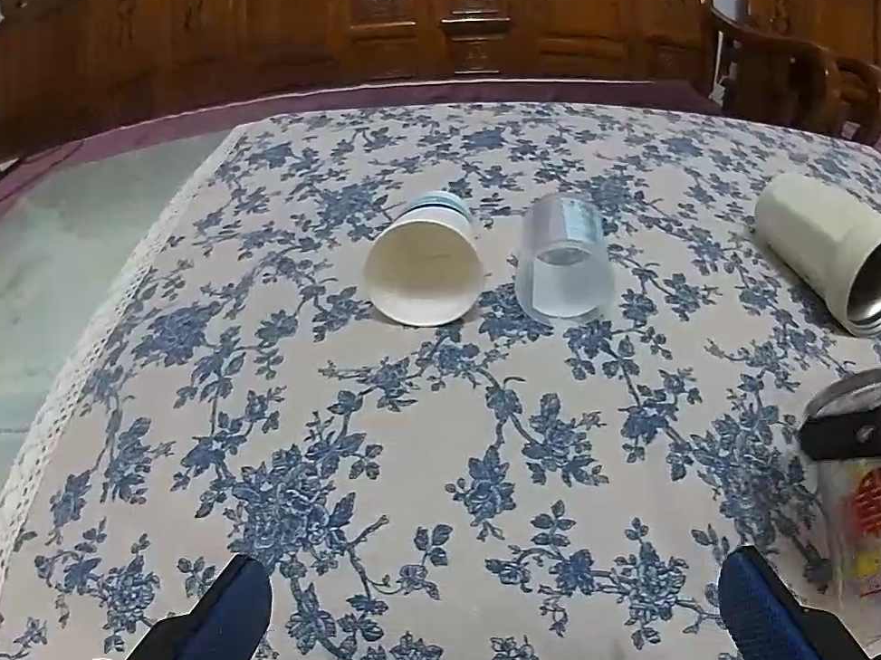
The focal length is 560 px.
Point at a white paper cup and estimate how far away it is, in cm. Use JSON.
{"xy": [425, 272], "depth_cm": 32.2}
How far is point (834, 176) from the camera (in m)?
0.58
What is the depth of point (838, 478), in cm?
20.0
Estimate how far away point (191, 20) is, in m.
1.01
